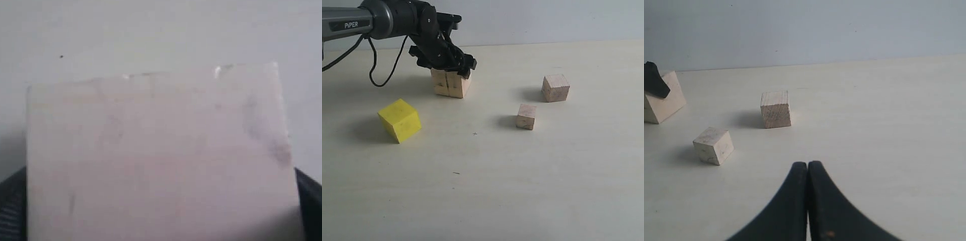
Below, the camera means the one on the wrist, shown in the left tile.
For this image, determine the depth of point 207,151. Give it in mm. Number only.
82
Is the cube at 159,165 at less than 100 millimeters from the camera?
yep
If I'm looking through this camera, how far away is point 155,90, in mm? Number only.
84
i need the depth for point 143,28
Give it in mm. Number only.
181
